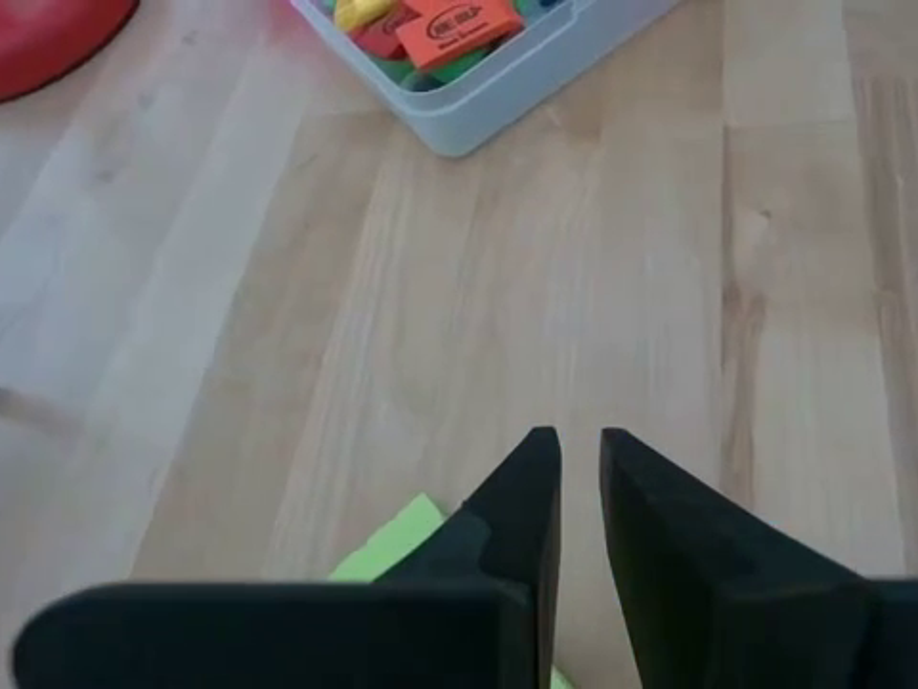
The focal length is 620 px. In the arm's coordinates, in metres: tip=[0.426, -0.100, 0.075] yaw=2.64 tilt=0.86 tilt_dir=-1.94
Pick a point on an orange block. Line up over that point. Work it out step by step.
Orange block: pixel (446, 29)
Going straight down, the gripper lands at: (604, 546)
Offset right in the image ~ -0.050 m
Offset up in the image ~ 0.201 m
Image right, in the arm's axes = (cos(yaw), sin(yaw)) = (cos(2.64), sin(2.64)) = (-0.877, 0.481)
Image up, in the arm's axes = (-sin(yaw), cos(yaw)) = (-0.481, -0.877)
Move = offset right * image right + offset up * image up = -0.050 * (-0.877, 0.481) + 0.201 * (-0.481, -0.877) = (-0.053, -0.200) m
New position = tip + move = (0.426, -0.100) + (-0.053, -0.200) = (0.373, -0.300) m
Distance to move = sqrt((-0.053)**2 + (-0.200)**2) = 0.207 m
Lined up to begin with (within 0.02 m)? 0.207 >= 0.02, so no
